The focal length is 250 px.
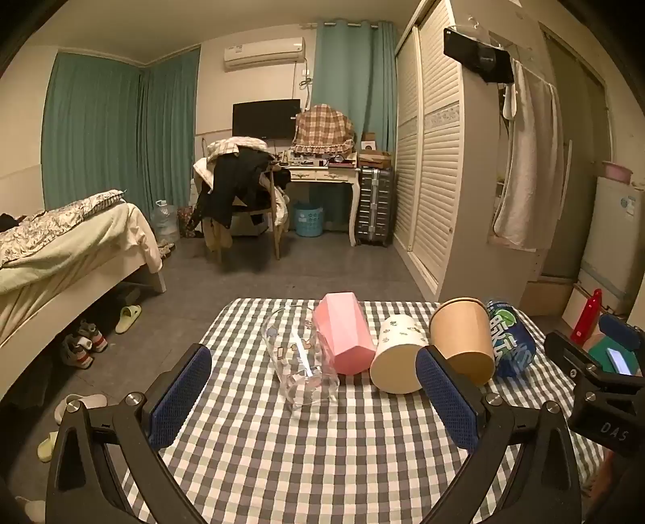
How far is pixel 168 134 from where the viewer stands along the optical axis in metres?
2.40

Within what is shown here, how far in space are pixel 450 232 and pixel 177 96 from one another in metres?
3.34

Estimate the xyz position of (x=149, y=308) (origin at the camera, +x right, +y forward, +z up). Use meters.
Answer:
(-0.963, 1.226, -0.193)

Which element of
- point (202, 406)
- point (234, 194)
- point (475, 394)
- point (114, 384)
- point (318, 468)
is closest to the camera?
point (475, 394)

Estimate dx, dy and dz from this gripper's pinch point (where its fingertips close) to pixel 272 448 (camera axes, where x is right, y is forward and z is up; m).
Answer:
(-0.037, 0.055, -0.123)

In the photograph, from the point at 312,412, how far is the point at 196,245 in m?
2.30

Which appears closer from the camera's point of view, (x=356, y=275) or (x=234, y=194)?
(x=234, y=194)

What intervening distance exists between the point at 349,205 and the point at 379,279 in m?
1.05

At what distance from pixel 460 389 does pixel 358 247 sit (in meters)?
2.17

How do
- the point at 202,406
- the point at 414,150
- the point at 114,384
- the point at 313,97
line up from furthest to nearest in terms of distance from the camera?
the point at 313,97 → the point at 414,150 → the point at 114,384 → the point at 202,406

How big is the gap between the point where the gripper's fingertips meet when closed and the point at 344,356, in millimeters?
140

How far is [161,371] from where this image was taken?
830mm

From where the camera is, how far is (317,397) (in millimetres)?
237

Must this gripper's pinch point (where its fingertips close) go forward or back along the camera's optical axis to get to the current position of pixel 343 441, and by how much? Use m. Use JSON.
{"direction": "forward", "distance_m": 0.064}

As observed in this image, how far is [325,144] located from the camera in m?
2.11

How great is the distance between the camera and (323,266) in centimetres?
180.1

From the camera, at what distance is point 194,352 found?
0.09m

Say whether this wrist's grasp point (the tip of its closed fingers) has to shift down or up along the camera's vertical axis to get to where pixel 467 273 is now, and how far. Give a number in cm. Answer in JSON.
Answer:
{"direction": "up", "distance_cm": 4.8}

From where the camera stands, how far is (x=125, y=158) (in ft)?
7.36

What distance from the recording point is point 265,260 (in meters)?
1.87

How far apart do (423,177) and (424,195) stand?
133 mm

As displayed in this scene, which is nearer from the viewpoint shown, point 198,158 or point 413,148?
point 413,148

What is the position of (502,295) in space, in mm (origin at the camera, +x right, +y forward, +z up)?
(1056, 1098, -109)

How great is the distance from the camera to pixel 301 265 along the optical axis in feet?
5.98

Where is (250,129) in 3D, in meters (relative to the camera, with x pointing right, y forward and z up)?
(-0.659, 2.219, 1.527)

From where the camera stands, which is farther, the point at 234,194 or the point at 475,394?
the point at 234,194

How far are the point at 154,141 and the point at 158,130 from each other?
163mm
